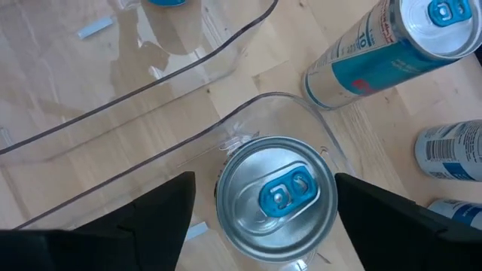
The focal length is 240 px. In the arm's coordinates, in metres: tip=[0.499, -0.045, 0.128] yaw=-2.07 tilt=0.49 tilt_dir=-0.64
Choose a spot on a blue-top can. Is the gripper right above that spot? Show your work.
Blue-top can: at (278, 197)
Where the gripper would land: (265, 178)
Offset right in the image ≈ 0.003 m
Offset up in the image ≈ -0.008 m
Image right, in the arm's axes = (cos(yaw), sin(yaw)) = (cos(-2.07), sin(-2.07)) = (-0.479, -0.878)
Image up, in the arm's axes = (-sin(yaw), cos(yaw)) = (0.878, -0.479)
Move = offset right × image right + offset up × image up = 0.003 × (-0.479, -0.878) + (-0.008) × (0.878, -0.479) = (-0.008, 0.001) m
Target = tip + move = (0.499, -0.045) + (-0.008, 0.001) = (0.491, -0.044) m
Length of the move = √((-0.008)² + 0.001²) = 0.008 m
Lined up (within 0.02 m)? 0.008 < 0.02, so yes
